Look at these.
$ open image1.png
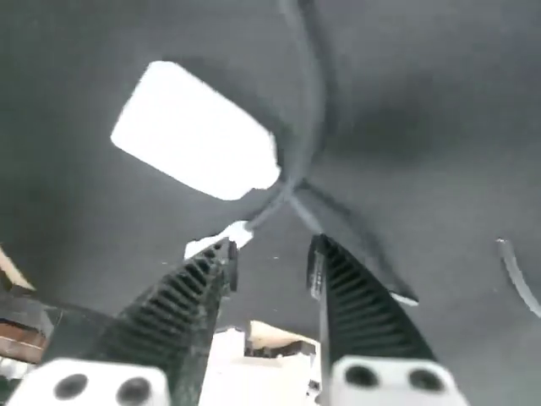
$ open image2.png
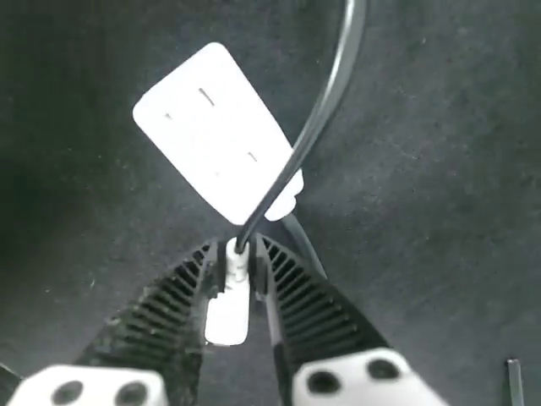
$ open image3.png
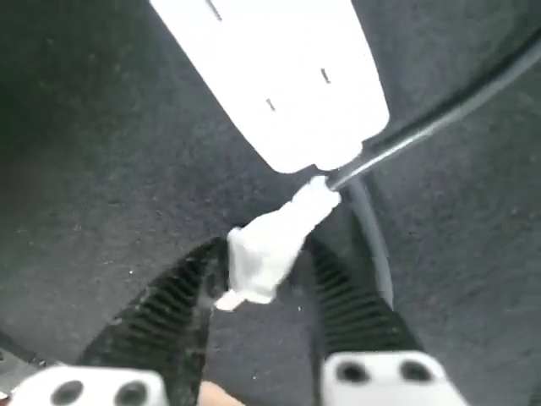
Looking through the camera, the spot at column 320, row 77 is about 0.092 m away.
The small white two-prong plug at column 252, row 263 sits 0.120 m from the camera.
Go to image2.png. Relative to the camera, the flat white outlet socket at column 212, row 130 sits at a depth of 0.114 m.
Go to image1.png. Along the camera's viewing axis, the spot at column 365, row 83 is 0.134 m out.
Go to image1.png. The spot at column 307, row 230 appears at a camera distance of 0.186 m.
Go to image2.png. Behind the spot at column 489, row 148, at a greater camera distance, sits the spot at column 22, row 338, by 0.047 m.
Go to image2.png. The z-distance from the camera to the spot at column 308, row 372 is 0.078 m.
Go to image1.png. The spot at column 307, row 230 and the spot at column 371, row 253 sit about 0.036 m from each other.
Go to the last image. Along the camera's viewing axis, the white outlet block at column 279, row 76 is 0.092 m out.
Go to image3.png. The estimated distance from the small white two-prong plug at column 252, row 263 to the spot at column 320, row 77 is 0.059 m.
